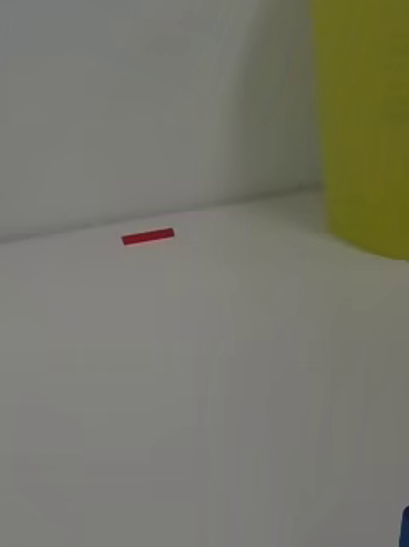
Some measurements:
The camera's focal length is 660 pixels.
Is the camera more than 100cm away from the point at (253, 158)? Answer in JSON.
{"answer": false}
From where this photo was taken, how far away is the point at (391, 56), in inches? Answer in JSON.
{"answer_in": 17.1}
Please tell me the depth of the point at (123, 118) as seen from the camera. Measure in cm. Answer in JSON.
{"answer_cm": 57.7}
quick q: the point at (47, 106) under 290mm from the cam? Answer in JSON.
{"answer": false}
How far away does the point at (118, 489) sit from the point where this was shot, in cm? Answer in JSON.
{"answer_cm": 31.9}
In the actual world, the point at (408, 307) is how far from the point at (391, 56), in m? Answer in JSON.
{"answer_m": 0.160}
